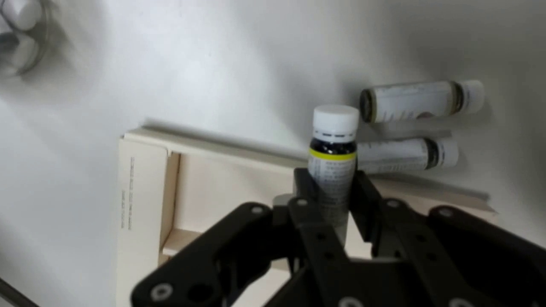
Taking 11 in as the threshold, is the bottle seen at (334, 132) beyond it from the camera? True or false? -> False
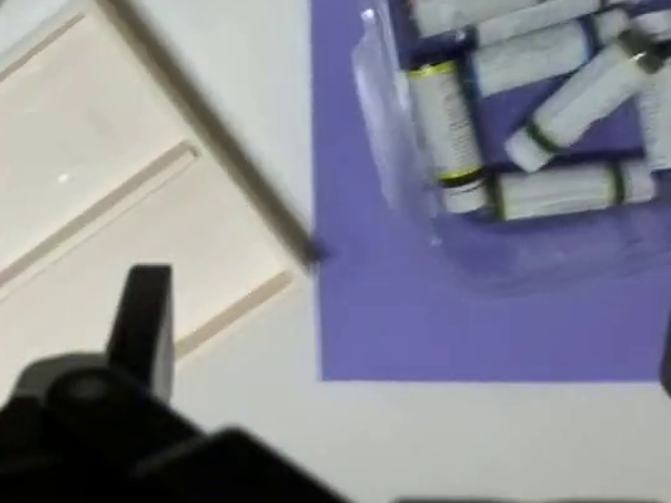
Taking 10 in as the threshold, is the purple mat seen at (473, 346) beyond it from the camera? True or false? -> True
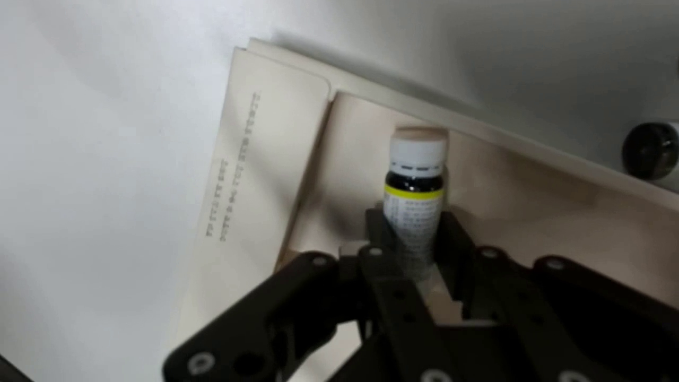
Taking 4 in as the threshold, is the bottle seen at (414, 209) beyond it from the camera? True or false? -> True
